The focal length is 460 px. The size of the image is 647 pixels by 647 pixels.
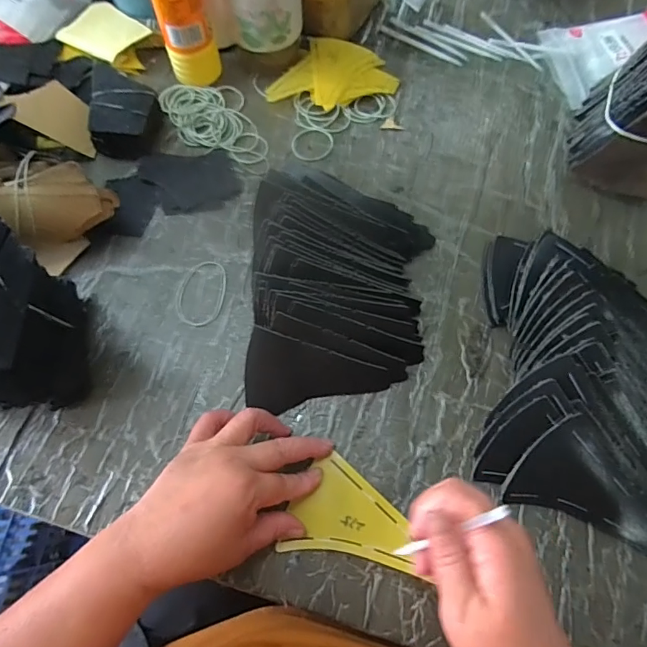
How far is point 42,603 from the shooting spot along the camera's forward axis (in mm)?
285

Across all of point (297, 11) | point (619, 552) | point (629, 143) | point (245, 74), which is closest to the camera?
point (619, 552)

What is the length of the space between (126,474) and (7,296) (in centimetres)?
16.8

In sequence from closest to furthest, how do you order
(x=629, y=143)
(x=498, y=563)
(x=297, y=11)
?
(x=498, y=563) < (x=629, y=143) < (x=297, y=11)

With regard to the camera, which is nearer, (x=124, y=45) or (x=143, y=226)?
(x=143, y=226)

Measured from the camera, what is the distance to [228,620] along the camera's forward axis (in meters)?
0.38

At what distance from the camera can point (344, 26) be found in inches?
20.94

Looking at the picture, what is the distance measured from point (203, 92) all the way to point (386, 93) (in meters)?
0.21

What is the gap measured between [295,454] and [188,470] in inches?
3.13

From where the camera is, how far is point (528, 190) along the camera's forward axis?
1.579 feet

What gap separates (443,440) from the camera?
391mm

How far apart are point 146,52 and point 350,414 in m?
0.49

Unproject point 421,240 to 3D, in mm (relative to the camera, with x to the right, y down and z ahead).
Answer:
(99, -83, 462)

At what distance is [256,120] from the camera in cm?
51.5

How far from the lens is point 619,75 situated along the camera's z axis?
44.5cm

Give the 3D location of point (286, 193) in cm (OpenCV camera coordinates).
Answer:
(-3.2, -11.3, 40.1)

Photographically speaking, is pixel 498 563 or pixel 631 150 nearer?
pixel 498 563

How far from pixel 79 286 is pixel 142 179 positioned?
131 mm

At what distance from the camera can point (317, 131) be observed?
1.668 feet

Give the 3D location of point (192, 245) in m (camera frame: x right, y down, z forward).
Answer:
(-0.133, -0.079, 0.466)

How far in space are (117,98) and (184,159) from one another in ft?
0.30

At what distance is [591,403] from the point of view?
0.35 meters

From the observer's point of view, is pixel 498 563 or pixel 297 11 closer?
pixel 498 563
